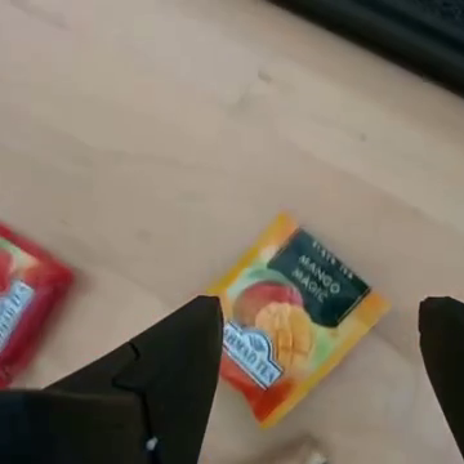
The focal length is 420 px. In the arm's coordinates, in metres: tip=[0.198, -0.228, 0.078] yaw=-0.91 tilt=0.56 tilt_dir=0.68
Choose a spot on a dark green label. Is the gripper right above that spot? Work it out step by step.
Dark green label: pixel (331, 288)
Where the gripper would land: (307, 310)
Error right in the picture: about 0.011 m
Error up in the picture: about 0.011 m
Picture right, in the arm's axes = (cos(yaw), sin(yaw)) = (cos(-0.91), sin(-0.91)) = (0.614, -0.790)
Picture up, in the arm's axes = (-sin(yaw), cos(yaw)) = (0.790, 0.614)
Move = error right * picture right + error up * picture up = 0.011 * (0.614, -0.790) + 0.011 * (0.790, 0.614) = (0.015, -0.002) m
New position = tip + move = (0.198, -0.228) + (0.015, -0.002) = (0.213, -0.230) m
Distance to move = sqrt(0.015^2 + (-0.002)^2) = 0.015 m
Lined up (within 0.02 m)? 0.015 < 0.02, so yes
